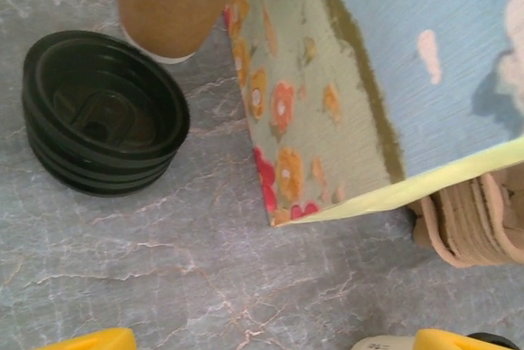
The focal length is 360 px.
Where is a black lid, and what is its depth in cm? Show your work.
Position in the image: (107, 115)
Opposite edges: (56, 176), (135, 49)
Size in pixels = √((135 − 56)² + (176 − 49)²) = 150 px
Actual size ≈ 9.3 cm
Distance = focal length × actual size / size in pixels = 360 × 9.3 / 150 = 22.3 cm
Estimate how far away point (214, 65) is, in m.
0.298
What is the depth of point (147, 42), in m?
0.253
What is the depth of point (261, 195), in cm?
29.3
